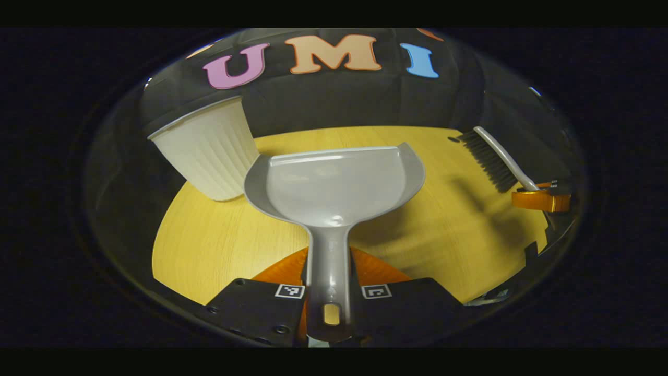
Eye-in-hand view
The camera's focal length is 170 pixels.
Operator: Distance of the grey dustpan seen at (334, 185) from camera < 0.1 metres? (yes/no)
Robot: No.
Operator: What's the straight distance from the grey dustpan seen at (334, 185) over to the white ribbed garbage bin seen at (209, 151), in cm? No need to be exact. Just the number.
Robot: 20
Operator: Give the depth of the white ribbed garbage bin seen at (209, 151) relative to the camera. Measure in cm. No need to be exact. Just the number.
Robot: 19
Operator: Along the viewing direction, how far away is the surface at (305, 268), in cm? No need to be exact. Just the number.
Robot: 10
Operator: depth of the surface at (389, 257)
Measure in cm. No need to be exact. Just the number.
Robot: 20
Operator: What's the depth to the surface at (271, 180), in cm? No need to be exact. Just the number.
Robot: 21
